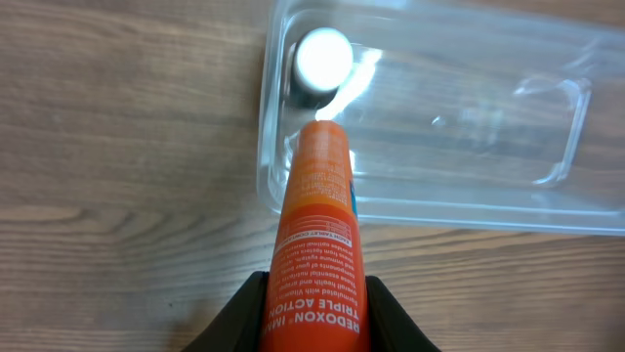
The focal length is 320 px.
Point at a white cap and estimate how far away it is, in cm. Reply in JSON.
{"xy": [324, 54], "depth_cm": 16.3}
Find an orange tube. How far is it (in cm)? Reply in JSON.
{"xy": [315, 318], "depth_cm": 6.5}
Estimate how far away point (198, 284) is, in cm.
30.2
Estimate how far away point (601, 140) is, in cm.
32.2
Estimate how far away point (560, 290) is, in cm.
35.8
